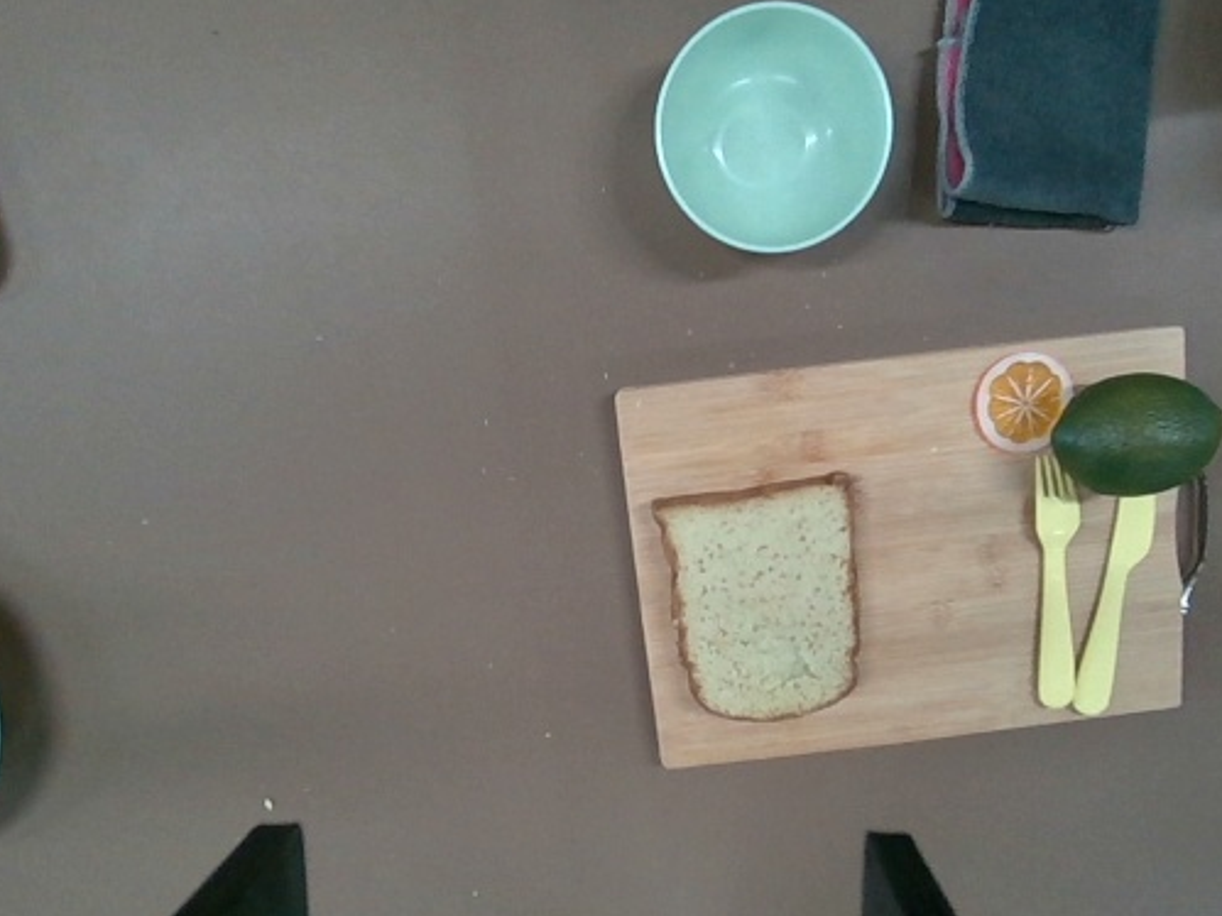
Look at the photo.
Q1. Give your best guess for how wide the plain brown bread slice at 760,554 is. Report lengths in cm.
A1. It's about 10.7 cm across.

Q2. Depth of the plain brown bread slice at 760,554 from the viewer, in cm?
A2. I'd estimate 56.2 cm.

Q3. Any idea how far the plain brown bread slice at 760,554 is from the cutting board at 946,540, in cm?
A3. Somewhere around 11.2 cm.

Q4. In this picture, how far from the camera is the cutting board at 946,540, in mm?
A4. It's 564 mm away.

